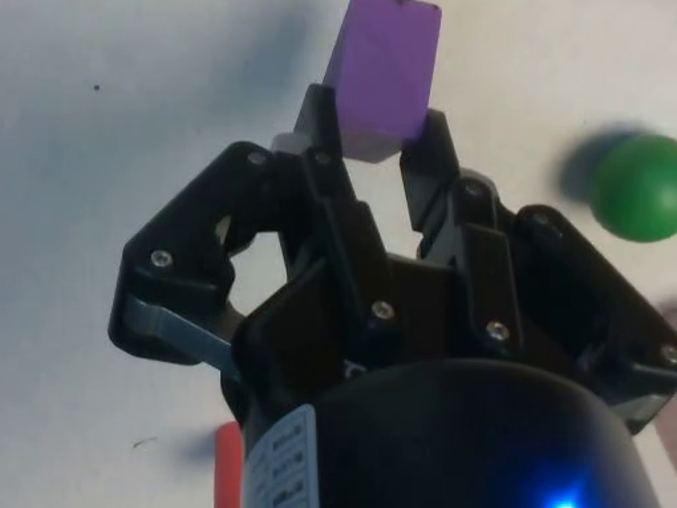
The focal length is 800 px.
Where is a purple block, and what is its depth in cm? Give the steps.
Pixel: (380, 68)
Edges: (328, 66), (429, 89)
Size in pixels = √((429 − 328)² + (89 − 66)²) = 104 px
Real size ≈ 3.0 cm
Depth = focal length × real size ÷ size in pixels = 800 × 3.0 ÷ 104 = 23.1 cm
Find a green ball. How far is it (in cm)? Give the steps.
Pixel: (633, 181)
Edges: (633, 137), (633, 240)
Size in pixels = 240 − 137 = 103 px
Real size ≈ 4.0 cm
Depth = focal length × real size ÷ size in pixels = 800 × 4.0 ÷ 103 = 31.1 cm
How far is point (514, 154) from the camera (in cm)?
33.3
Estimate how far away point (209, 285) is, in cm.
15.4
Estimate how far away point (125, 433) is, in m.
0.443
